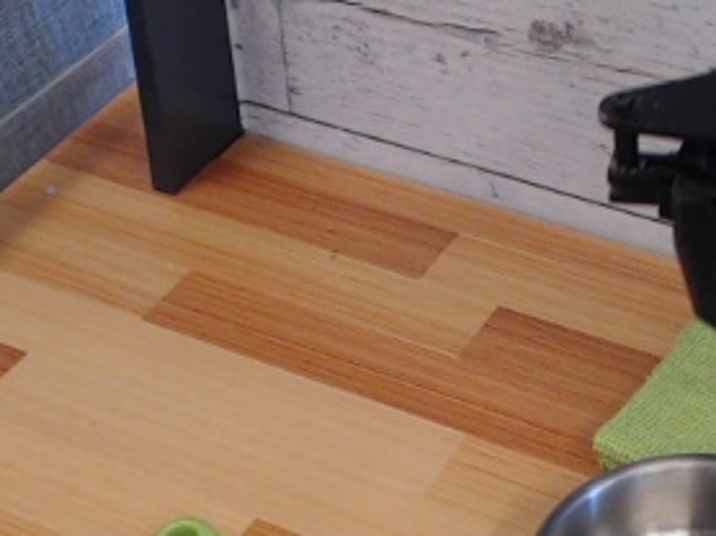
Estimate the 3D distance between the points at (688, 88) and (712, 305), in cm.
5.9
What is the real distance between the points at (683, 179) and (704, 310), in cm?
4.3
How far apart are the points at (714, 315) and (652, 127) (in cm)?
6.0
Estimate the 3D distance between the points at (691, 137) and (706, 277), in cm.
4.2
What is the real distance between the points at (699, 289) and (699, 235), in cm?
2.0
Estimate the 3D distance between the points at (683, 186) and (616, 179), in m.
0.021
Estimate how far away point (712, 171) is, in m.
0.393
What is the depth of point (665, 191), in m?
0.404
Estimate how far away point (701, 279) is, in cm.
41.3
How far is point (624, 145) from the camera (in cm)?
39.8
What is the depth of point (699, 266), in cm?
40.9
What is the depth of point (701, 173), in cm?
39.3
